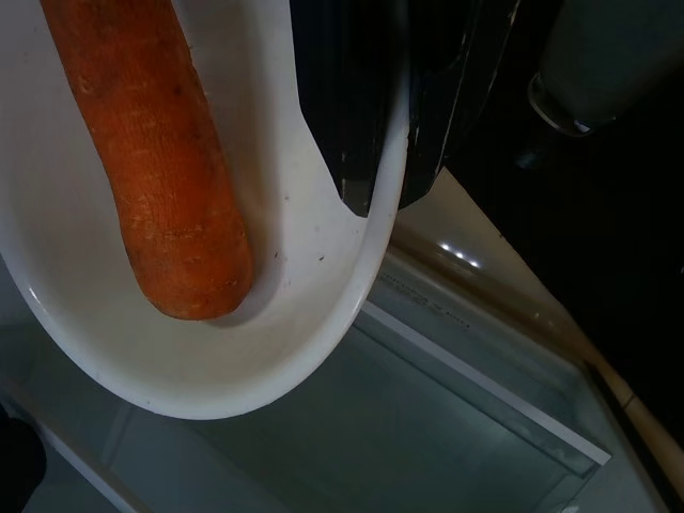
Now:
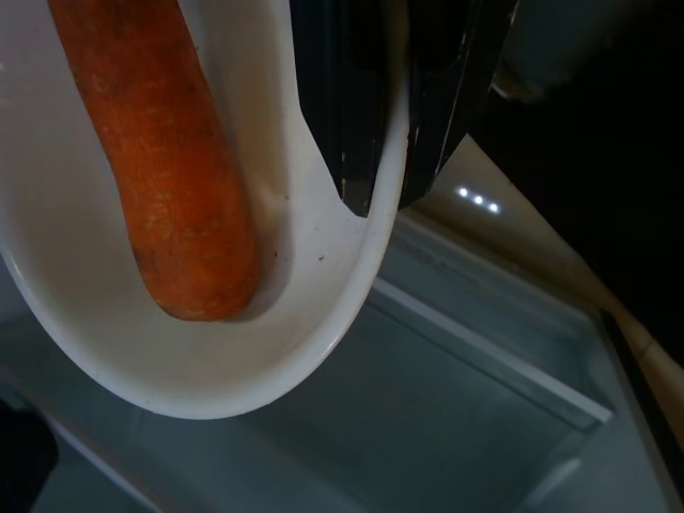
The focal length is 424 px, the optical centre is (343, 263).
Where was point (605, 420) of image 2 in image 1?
[603, 463]
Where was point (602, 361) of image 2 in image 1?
[593, 408]
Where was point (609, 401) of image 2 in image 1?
[605, 446]
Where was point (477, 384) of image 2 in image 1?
[474, 423]
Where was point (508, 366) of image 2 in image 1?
[507, 404]
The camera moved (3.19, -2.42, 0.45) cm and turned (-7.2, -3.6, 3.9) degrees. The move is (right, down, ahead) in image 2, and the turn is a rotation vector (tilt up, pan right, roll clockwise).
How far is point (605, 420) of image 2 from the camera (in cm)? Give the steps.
Same point in image 1: (603, 463)
Lens distortion: small
Corrected for the turn = (603, 463) rotated by (7.2, 3.6, -3.9) degrees = (639, 389)
Disparity in x = 639 - 605 = 34 px
Pixels from centre = 639 - 343 = 296 px
Depth = (focal length × move right - pixels from centre × move ahead) / disparity = (424 × 3.19 - 296 × 0.45) / 34 = (1352.56 - 133.2) / 34 = 1219.36 / 34 = 35.9 cm
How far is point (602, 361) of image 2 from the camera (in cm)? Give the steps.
Same point in image 1: (593, 408)
Lens distortion: small
Corrected for the turn = (593, 408) rotated by (7.2, 3.6, -3.9) degrees = (629, 337)
Disparity in x = 629 - 602 = 27 px
Pixels from centre = 629 - 343 = 286 px
Depth = (focal length × move right - pixels from centre × move ahead) / disparity = (424 × 3.19 - 286 × 0.45) / 27 = (1352.56 - 128.7) / 27 = 1223.86 / 27 = 45.3 cm
